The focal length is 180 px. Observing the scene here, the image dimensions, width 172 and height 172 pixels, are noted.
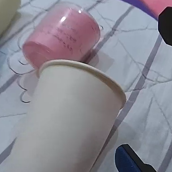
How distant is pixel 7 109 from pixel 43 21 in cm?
10.0

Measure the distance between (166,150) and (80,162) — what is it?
0.292ft

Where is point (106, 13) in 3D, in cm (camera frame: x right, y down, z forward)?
(4.0, -12.1, 27.9)

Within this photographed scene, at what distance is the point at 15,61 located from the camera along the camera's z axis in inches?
8.33

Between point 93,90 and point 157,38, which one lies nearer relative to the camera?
point 93,90

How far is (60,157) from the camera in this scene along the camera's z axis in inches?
3.69

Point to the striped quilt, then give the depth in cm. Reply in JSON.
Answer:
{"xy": [145, 84], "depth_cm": 18.7}

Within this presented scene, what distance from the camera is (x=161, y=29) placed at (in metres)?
0.077

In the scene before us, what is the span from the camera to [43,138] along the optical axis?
94 mm

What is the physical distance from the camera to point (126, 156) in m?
0.098

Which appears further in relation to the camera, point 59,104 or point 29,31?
point 29,31

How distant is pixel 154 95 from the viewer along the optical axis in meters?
0.178

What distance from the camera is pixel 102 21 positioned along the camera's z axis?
10.32 inches

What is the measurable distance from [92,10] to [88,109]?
230 millimetres

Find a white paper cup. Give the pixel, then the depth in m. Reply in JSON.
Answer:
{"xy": [68, 130], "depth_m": 0.099}

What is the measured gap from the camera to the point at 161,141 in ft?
0.484

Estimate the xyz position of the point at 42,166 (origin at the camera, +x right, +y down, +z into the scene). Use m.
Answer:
(-0.023, 0.045, 0.089)

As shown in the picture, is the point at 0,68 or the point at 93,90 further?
the point at 0,68

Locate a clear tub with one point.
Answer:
[62,36]

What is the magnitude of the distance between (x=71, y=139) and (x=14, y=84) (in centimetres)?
12.2
